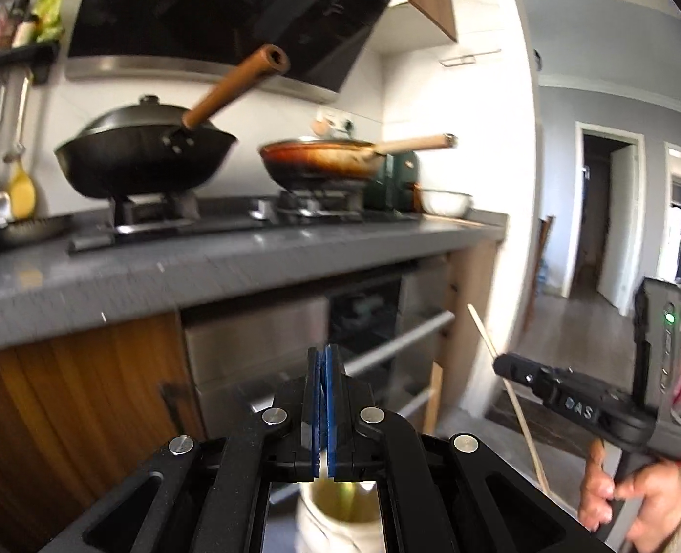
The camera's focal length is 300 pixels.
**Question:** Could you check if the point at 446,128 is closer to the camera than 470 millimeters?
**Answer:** No.

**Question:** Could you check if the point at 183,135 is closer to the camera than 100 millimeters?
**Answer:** No.

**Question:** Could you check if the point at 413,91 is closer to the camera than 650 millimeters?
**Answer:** No.

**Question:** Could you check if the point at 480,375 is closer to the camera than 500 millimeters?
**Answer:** No.

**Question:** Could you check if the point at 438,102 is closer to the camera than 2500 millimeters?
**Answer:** Yes.

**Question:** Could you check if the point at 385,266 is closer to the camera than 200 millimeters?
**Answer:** No.

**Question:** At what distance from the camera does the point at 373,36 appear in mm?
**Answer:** Approximately 958 millimeters.

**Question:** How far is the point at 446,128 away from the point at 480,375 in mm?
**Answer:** Approximately 988 millimeters.

